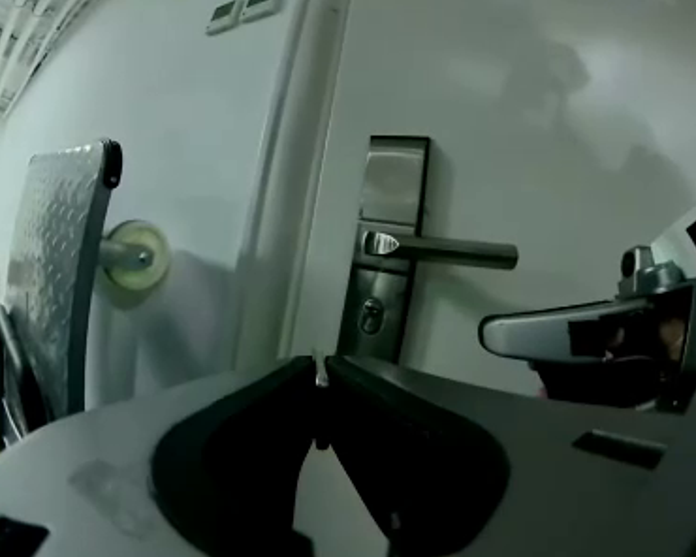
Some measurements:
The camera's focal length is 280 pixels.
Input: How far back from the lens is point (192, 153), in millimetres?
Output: about 452 mm
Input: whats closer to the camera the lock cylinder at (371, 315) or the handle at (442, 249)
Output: the handle
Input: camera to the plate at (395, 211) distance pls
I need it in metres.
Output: about 0.295 m
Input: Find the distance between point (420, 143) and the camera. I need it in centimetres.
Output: about 28.7 cm
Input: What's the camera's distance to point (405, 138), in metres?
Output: about 0.292 m
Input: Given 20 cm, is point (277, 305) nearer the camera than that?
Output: no
